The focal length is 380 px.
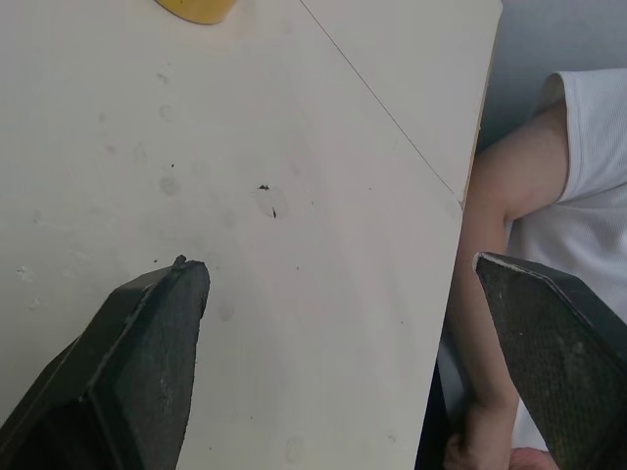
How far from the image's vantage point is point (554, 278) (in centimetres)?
7.3

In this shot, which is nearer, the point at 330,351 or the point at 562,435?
the point at 562,435

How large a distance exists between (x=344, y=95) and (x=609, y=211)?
0.397m

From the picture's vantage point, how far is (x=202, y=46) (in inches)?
6.66

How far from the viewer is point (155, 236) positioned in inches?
5.19

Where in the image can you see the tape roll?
(196, 10)

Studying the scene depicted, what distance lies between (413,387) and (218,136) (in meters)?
0.158

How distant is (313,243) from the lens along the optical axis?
18.1 cm

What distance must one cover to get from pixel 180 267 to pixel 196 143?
0.082 metres

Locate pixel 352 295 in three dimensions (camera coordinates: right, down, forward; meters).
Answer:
(0.020, 0.029, 0.189)

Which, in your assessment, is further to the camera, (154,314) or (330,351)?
(330,351)

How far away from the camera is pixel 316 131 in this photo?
0.205 m

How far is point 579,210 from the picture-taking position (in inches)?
18.18

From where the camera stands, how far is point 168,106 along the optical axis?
5.90 inches

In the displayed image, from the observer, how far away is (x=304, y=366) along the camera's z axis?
157 millimetres

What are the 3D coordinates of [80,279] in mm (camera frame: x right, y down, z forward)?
(-68, 13, 113)

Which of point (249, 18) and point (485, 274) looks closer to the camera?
point (485, 274)

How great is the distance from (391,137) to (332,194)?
84mm
